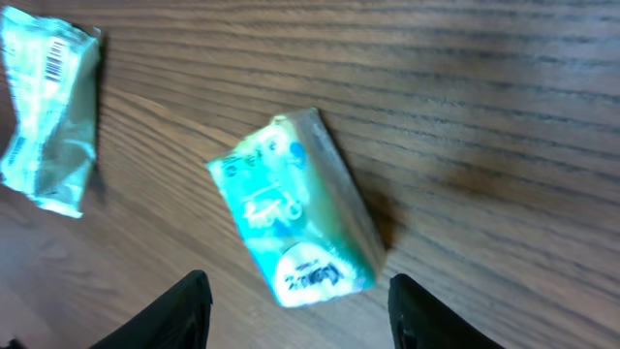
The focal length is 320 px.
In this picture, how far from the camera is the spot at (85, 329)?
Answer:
29.8 centimeters
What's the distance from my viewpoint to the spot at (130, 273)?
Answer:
24.0 centimeters
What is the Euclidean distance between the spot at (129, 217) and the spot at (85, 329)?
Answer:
16.2 centimeters
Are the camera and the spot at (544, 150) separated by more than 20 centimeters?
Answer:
No
